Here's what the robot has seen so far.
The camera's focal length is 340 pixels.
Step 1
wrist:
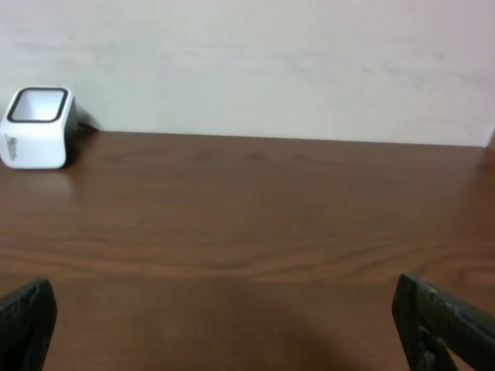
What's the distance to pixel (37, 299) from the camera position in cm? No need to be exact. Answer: approximately 9 centimeters
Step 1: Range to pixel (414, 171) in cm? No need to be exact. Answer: approximately 56 centimeters
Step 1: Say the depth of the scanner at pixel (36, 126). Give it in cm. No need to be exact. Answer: approximately 42 centimeters
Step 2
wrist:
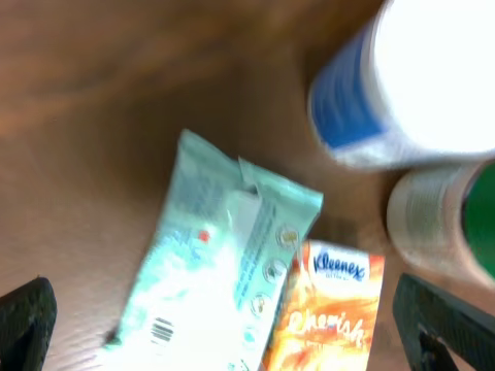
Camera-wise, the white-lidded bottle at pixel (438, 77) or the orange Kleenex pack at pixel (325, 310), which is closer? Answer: the white-lidded bottle
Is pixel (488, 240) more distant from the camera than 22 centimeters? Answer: nope
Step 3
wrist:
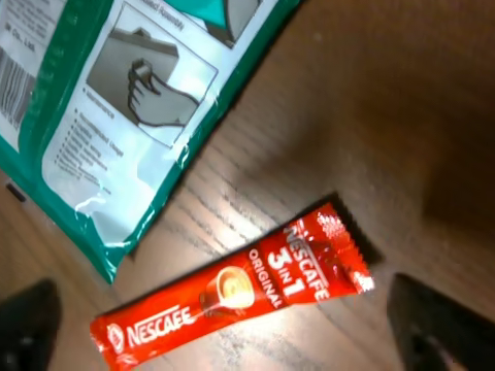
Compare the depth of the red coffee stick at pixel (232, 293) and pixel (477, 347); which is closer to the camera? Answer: pixel (477, 347)
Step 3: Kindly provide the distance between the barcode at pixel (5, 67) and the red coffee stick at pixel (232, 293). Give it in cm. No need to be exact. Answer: approximately 16 centimeters
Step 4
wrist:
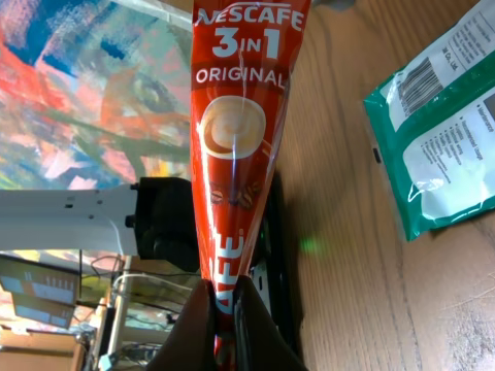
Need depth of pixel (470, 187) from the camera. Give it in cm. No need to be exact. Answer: approximately 21 centimeters
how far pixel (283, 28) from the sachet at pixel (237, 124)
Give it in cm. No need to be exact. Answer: approximately 3 centimeters
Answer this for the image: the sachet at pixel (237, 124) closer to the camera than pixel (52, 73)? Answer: yep
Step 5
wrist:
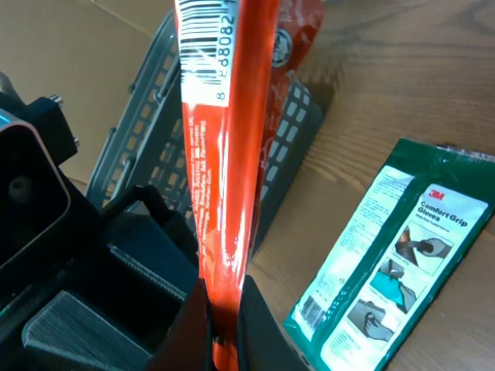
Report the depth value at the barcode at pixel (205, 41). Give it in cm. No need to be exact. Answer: approximately 7 centimeters
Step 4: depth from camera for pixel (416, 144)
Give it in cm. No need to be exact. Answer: approximately 25 centimeters
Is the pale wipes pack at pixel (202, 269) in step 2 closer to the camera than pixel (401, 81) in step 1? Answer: yep
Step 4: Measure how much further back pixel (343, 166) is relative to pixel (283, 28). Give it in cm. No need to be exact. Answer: approximately 25 centimeters
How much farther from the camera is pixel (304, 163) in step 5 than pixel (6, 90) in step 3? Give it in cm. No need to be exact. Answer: 43 centimeters
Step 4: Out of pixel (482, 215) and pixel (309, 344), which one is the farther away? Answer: pixel (309, 344)
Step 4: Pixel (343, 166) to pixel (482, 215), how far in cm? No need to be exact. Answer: approximately 14 centimeters
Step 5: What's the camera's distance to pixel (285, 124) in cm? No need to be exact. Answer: approximately 54 centimeters
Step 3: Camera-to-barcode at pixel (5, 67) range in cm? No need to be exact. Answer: approximately 16 centimeters
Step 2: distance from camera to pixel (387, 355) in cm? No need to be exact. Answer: approximately 21 centimeters
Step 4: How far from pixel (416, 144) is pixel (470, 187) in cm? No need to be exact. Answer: approximately 5 centimeters
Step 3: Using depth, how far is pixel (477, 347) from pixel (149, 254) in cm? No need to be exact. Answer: approximately 14 centimeters
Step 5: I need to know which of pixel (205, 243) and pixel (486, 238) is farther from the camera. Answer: pixel (486, 238)
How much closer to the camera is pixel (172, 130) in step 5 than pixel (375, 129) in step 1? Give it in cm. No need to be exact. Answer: 18 centimeters
